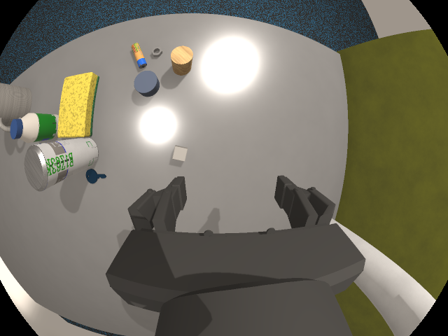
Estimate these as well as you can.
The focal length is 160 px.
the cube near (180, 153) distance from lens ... 22.6 centimeters
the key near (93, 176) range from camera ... 20.9 centimeters
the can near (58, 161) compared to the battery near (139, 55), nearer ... The can
